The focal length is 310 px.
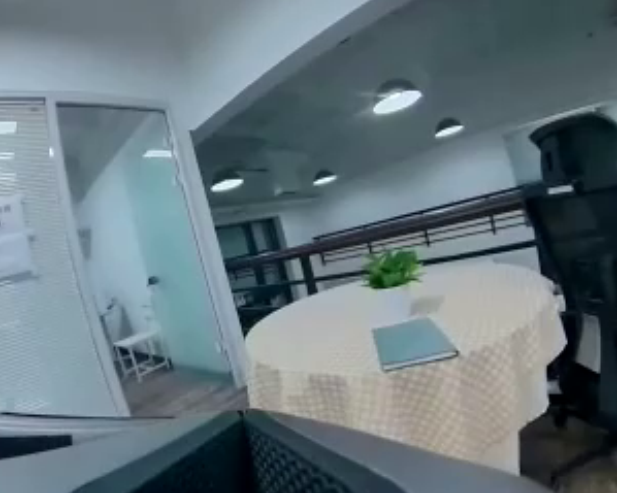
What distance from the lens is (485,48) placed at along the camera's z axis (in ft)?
12.679

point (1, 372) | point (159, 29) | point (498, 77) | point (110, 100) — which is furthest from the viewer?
point (498, 77)

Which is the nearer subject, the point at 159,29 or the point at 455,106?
the point at 159,29

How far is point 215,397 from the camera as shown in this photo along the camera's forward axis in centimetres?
217.9

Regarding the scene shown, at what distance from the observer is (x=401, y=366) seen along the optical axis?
58.6 cm

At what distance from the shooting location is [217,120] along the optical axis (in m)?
2.364

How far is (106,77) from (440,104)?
194.68 inches

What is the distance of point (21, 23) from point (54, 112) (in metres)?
0.792

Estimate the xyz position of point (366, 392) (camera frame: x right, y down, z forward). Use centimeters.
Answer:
(12.2, 28.9, 59.2)

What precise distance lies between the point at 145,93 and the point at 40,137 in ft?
3.019

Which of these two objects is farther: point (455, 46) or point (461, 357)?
point (455, 46)

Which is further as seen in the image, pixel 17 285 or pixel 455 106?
pixel 455 106

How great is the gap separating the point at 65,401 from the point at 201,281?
130.1cm

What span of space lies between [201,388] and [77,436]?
268.9cm

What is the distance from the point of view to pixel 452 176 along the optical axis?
560.2 cm

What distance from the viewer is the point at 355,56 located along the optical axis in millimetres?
3702

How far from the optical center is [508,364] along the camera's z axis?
22.93 inches

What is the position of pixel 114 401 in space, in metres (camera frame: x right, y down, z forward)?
(-1.148, 0.956, 1.522)

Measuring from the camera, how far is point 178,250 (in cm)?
242.1

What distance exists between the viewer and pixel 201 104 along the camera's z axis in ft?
7.567

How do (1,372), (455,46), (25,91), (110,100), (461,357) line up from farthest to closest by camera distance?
(455,46) → (110,100) → (25,91) → (1,372) → (461,357)

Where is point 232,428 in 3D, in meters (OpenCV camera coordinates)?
(-0.024, 0.062, 0.094)

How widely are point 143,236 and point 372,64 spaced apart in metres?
3.655
